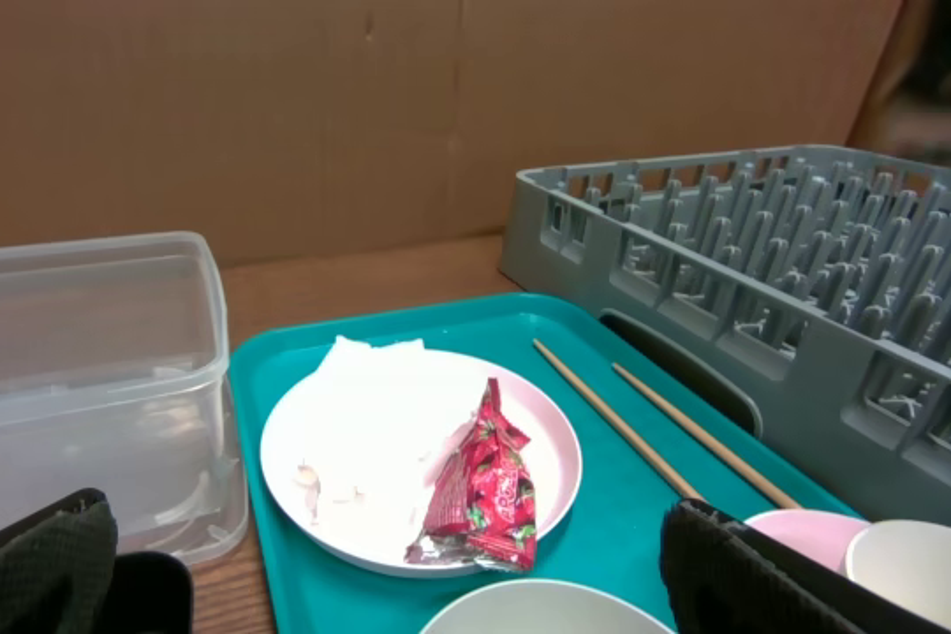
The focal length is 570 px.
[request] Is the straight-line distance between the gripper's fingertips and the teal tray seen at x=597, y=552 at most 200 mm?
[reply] No
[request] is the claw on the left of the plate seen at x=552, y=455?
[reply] Yes
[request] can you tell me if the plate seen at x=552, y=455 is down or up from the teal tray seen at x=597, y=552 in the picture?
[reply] Up
